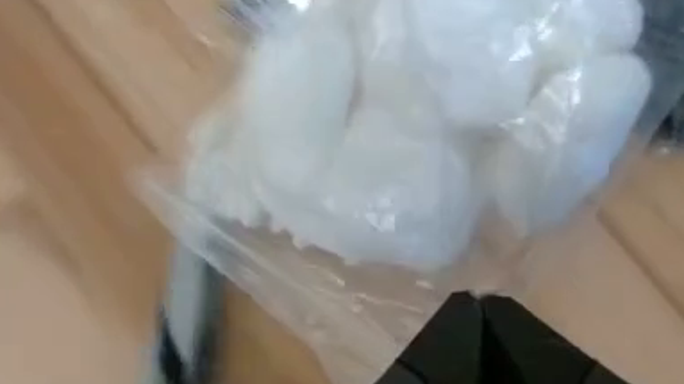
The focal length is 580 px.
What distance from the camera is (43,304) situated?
16.7 centimetres

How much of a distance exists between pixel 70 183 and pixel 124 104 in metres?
0.026

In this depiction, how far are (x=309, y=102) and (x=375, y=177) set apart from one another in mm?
25

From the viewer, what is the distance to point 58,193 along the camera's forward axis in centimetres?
16.9

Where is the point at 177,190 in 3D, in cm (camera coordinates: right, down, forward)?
(-4.3, 0.0, 16.1)

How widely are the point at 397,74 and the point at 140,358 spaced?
3.92 inches

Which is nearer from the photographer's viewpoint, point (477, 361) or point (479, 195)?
point (477, 361)

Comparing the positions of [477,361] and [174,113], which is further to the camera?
[174,113]

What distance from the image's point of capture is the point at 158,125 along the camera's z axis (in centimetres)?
16.4

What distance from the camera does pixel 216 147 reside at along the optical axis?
0.159m

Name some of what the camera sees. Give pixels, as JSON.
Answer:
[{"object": "clear crinkly sachet", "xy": [424, 124]}]

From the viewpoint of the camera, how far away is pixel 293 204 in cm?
14.8

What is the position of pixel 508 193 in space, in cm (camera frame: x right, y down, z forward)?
(4.0, 0.0, 13.4)

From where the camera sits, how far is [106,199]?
0.543 feet

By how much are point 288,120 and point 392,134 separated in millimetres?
27

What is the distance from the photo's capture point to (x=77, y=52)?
0.171 meters

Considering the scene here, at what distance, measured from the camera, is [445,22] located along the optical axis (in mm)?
127
